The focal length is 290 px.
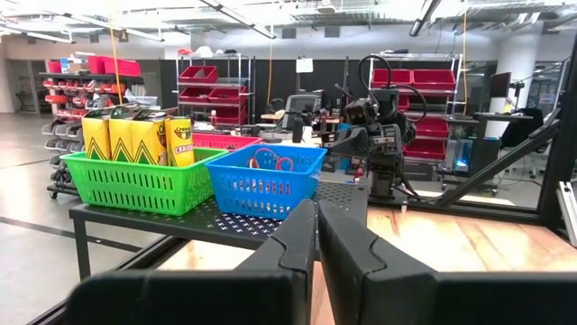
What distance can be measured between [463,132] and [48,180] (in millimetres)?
5242

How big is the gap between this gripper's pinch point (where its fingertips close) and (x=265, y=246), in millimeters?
42

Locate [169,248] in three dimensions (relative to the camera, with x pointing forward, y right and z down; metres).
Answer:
(0.506, -0.211, 0.145)

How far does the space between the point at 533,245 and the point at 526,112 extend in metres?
3.718

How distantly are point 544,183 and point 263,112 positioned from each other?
4.314 metres

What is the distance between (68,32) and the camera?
4619mm

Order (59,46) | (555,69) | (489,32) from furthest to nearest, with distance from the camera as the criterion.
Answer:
(59,46)
(489,32)
(555,69)

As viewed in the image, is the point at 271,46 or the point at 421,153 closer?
the point at 421,153

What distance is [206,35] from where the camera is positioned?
492.5cm

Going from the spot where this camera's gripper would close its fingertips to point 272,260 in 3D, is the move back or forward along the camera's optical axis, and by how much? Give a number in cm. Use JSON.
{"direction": "back", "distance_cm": 4.7}

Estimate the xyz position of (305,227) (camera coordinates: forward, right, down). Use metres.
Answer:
(0.081, 0.004, 0.017)

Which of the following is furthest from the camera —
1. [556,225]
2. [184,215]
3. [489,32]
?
[489,32]

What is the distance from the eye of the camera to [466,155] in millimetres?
3806

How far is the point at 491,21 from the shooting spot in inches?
161.50

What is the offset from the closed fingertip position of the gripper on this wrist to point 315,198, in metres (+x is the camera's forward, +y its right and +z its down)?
(0.274, 0.023, 0.024)

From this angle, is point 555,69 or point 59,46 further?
point 59,46

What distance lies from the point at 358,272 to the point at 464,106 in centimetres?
460.8

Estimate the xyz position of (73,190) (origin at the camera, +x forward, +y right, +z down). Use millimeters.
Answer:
(2849, -2143, 244)

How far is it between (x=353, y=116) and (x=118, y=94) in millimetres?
2423

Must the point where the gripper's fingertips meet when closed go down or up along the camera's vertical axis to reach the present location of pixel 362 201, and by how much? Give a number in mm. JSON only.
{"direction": "down", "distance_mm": 28}

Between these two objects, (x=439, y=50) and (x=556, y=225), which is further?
(x=439, y=50)

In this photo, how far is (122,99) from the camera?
2.389 m

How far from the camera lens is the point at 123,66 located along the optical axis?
259.0 centimetres

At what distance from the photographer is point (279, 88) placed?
15.228 feet

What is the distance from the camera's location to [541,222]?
0.654 m

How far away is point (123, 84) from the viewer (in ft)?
8.457

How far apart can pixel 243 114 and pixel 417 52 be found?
287.4 cm
